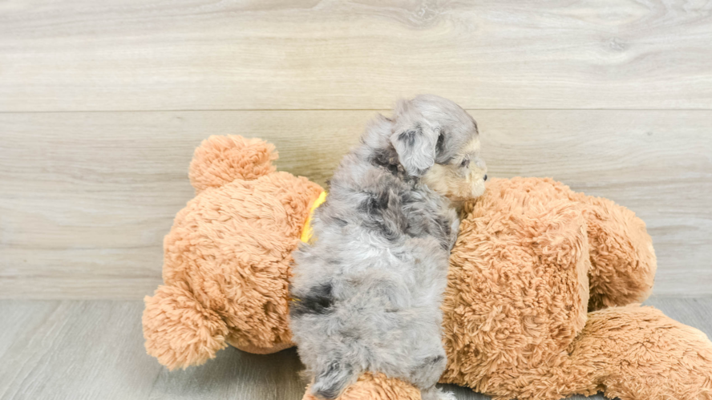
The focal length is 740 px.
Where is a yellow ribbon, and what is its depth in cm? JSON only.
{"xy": [308, 220], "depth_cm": 58.7}
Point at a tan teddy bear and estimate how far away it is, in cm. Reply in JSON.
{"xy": [483, 305], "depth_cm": 56.3}
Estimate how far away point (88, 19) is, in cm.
63.4
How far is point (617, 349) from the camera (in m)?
0.578
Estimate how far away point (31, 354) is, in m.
0.660
